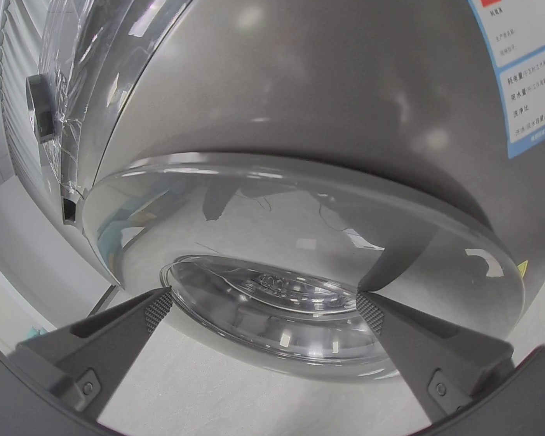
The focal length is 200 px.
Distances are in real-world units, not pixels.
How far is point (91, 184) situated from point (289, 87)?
0.507 feet

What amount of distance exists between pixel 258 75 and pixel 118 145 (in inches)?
3.37

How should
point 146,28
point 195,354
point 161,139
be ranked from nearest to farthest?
point 146,28, point 161,139, point 195,354

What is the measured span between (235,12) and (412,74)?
0.196ft

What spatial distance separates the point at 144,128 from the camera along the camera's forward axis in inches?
3.07

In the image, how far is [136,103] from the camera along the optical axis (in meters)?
0.07

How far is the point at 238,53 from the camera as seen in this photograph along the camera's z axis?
0.05 metres

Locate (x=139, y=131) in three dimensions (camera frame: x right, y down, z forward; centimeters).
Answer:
(-6.4, -4.0, 7.9)

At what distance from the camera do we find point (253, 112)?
6.6 centimetres

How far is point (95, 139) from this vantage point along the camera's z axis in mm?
87

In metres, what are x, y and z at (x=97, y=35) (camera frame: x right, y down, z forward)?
(-0.077, -0.077, 0.046)

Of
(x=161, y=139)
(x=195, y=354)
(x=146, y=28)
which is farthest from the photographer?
(x=195, y=354)

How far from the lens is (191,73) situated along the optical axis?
0.06m

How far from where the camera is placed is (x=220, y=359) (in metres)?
0.33

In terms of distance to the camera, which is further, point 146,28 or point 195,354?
point 195,354

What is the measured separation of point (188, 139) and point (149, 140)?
0.02 metres

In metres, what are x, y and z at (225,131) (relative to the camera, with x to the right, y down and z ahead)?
(-0.018, -0.033, 0.072)

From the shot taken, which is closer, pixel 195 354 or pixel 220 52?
pixel 220 52

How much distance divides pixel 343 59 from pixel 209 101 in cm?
4.9

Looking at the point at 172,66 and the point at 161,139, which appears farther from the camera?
the point at 161,139

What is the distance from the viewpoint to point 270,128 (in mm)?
68

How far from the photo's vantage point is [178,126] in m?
0.07

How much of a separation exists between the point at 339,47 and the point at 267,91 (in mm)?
27
